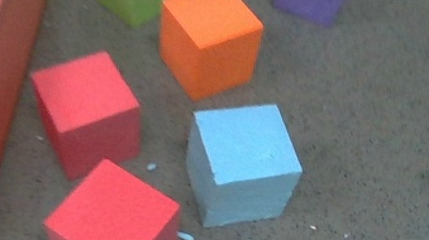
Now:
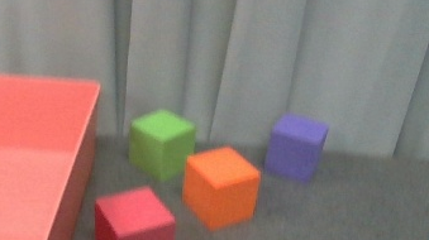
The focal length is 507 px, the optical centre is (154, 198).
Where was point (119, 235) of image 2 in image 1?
[61, 130]
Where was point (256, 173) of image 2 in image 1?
[257, 23]
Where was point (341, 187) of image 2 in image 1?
[372, 31]
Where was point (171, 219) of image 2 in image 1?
[132, 103]
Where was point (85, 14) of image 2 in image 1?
out of view
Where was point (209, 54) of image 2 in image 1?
out of view
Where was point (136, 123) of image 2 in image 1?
out of view
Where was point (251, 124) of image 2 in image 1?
out of view
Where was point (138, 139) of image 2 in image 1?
out of view
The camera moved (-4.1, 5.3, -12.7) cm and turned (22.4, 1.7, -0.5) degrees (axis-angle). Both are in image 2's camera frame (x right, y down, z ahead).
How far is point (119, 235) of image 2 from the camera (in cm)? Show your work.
Match in image 1: (61, 130)
Lens distortion: small
Without the rotation = (61, 130) rotated by (-22.4, -1.7, 0.5) degrees = (42, 331)
Shift in y = 331 - 235 = 96 px
Pixels from centre = 331 - 198 = 133 px
Depth = (focal length * move down - pixels from centre * move ahead) / shift = (507 * 5.3 - 133 * (-12.7)) / 96 = (2687.1 - (-1689.1)) / 96 = 4376.2 / 96 = 45.6 cm
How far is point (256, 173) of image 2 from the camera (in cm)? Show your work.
Match in image 1: (257, 23)
Lens distortion: small
Without the rotation = (257, 23) rotated by (-22.4, -1.7, 0.5) degrees = (237, 229)
Shift in y = 229 - 173 = 56 px
Pixels from centre = 229 - 198 = 31 px
Depth = (focal length * move down - pixels from centre * move ahead) / shift = (507 * 5.3 - 31 * (-12.7)) / 56 = (2687.1 - (-393.7)) / 56 = 3080.8 / 56 = 55.0 cm
